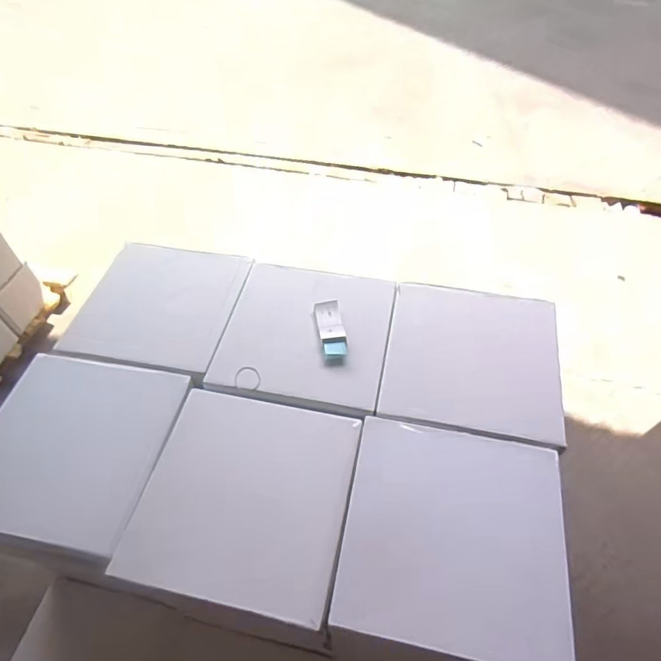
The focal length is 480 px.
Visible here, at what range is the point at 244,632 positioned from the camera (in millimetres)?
981

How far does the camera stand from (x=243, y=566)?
744 millimetres

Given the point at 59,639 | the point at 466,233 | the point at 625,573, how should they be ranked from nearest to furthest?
the point at 59,639, the point at 625,573, the point at 466,233

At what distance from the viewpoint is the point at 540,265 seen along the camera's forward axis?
197.0 cm

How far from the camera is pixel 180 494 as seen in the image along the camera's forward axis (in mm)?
761

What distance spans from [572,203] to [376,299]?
5.273 feet

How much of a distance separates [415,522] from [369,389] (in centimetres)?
23.3

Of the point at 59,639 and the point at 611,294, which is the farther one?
the point at 611,294

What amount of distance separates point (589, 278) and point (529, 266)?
0.743 ft

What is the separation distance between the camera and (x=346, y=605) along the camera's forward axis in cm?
66.1

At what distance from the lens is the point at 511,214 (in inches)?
81.91

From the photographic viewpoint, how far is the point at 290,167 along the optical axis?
2.277 meters

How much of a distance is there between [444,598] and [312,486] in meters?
0.255

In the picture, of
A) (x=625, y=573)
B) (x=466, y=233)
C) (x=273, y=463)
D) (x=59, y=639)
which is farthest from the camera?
(x=466, y=233)

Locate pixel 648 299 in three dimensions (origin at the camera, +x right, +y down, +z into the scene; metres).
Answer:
(1.214, -0.118, 1.813)

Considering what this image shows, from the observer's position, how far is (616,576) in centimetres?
119.9

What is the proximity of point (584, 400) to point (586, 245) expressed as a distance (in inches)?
32.25

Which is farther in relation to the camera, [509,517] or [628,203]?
[628,203]

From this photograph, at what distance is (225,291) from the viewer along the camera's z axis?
1.007 m

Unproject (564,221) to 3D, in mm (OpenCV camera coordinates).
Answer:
(1020, -475, 2076)

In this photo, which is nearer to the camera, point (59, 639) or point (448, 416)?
point (448, 416)

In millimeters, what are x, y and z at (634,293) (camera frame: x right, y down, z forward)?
(1165, -142, 1823)

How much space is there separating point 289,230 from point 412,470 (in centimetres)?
178.8
